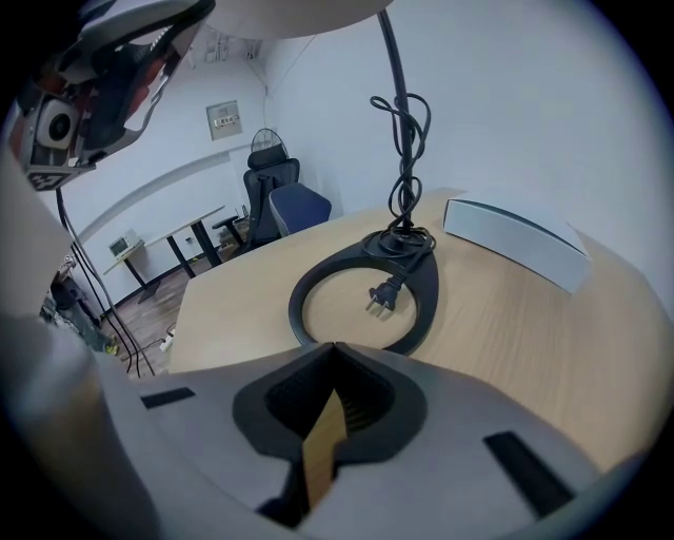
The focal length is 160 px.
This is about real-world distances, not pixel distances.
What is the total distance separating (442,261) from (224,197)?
8.956 ft

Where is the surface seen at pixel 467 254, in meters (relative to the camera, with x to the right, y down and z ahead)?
(0.198, -0.018, 0.205)

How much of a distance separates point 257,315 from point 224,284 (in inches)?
4.42

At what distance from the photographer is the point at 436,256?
0.211 meters

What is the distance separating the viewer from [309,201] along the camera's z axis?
853 mm

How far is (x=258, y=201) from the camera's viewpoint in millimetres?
1043

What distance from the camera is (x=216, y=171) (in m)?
1.761

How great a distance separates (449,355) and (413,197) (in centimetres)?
17.9

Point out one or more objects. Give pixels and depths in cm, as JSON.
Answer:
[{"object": "stem", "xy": [407, 158], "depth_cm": 15.8}]

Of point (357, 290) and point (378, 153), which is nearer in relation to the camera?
point (357, 290)

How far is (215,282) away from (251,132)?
2.731 m

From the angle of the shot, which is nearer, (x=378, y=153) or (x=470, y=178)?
(x=470, y=178)

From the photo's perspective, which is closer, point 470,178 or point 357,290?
point 357,290

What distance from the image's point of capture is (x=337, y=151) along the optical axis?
1148mm

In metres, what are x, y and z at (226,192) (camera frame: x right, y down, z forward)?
(-1.644, -1.099, 1.950)

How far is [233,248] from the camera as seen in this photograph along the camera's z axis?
1.927 metres

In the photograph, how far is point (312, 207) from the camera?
0.866 metres

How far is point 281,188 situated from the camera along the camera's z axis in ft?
2.404
